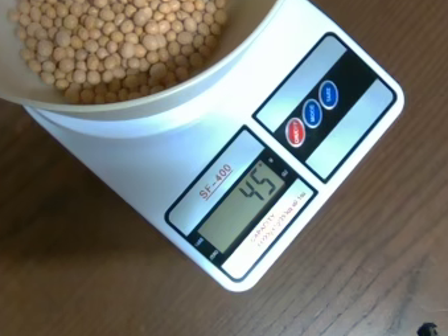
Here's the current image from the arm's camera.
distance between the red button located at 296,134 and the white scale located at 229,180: 1.8 inches
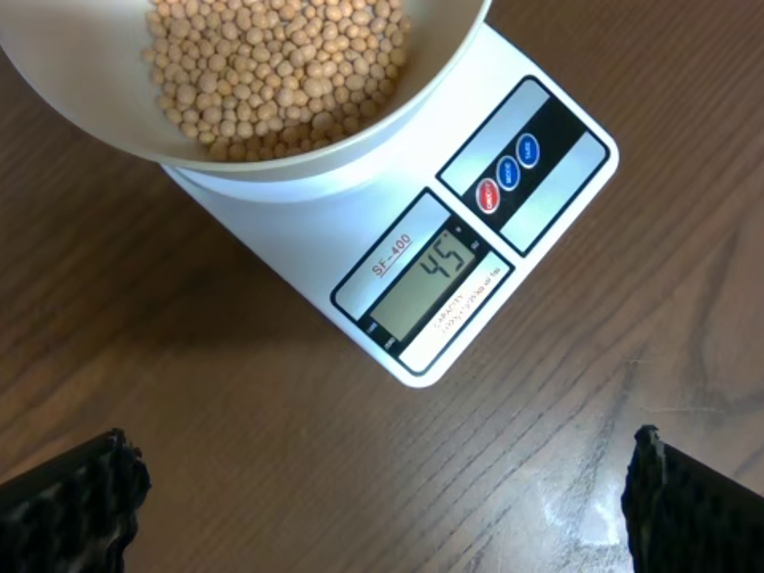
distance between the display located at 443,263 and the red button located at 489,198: 1.5 inches
